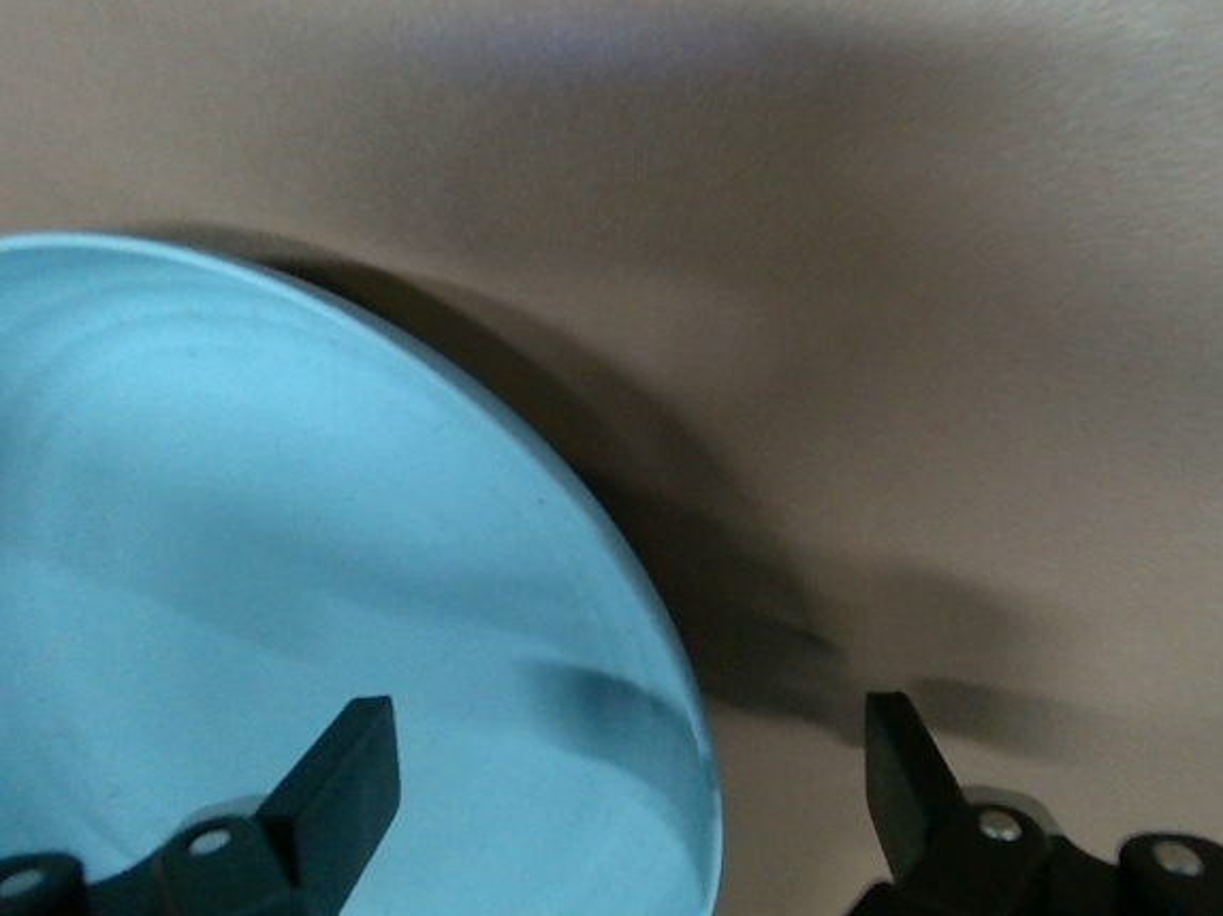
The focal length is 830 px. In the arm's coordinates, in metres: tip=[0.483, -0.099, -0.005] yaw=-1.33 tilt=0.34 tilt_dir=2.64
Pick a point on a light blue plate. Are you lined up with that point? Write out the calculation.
Light blue plate: pixel (272, 515)
Going straight down, the gripper lands at: (633, 707)
Gap right in the picture ≈ -0.075 m
Gap up in the picture ≈ 0.035 m
Picture right, in the arm's axes = (cos(yaw), sin(yaw)) = (cos(-1.33), sin(-1.33)) = (0.238, -0.971)
Picture up, in the arm's axes = (-sin(yaw), cos(yaw)) = (0.971, 0.238)
Move = gap right * picture right + gap up * picture up = -0.075 * (0.238, -0.971) + 0.035 * (0.971, 0.238) = (0.016, 0.081) m
Goal = tip + move = (0.483, -0.099) + (0.016, 0.081) = (0.499, -0.018) m
Distance to move = sqrt(0.016^2 + 0.081^2) = 0.083 m
Lined up (within 0.02 m)? 0.083 >= 0.02, so no
